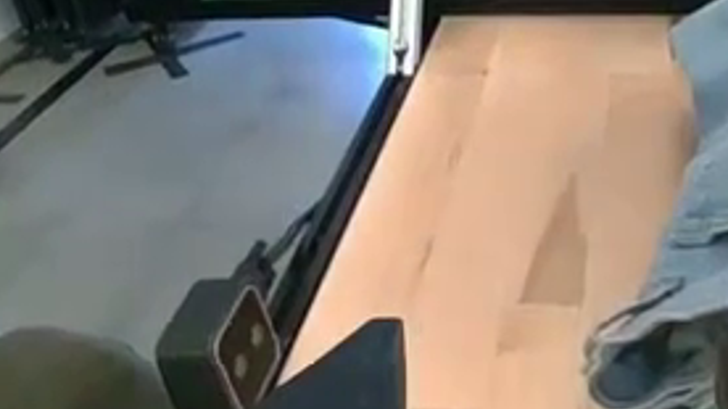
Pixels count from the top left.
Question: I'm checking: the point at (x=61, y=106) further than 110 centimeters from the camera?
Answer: Yes

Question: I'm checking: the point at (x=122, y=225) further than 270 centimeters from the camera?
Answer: No

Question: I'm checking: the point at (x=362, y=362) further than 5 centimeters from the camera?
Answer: Yes

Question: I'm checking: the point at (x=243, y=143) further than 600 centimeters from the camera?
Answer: No

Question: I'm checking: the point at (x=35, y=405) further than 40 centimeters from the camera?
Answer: Yes

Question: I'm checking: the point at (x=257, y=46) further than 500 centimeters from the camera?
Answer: No

